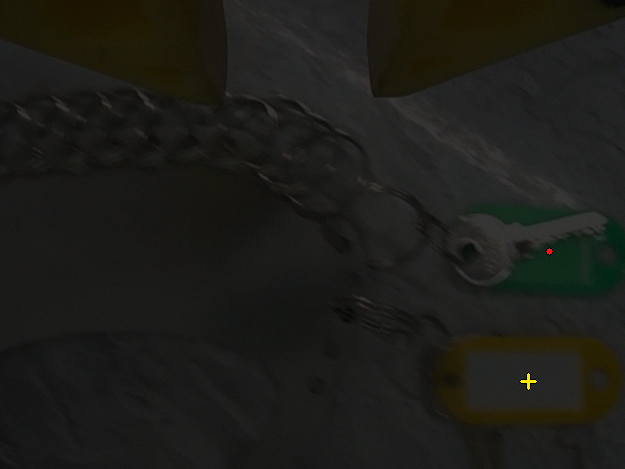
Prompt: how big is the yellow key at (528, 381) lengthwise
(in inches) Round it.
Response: I'd say 2 inches.

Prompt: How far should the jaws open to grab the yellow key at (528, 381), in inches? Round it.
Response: 1 inch

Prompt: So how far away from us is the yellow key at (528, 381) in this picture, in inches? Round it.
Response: 6 inches from the camera.

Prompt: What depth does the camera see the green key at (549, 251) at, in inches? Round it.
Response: Roughly 6 inches.

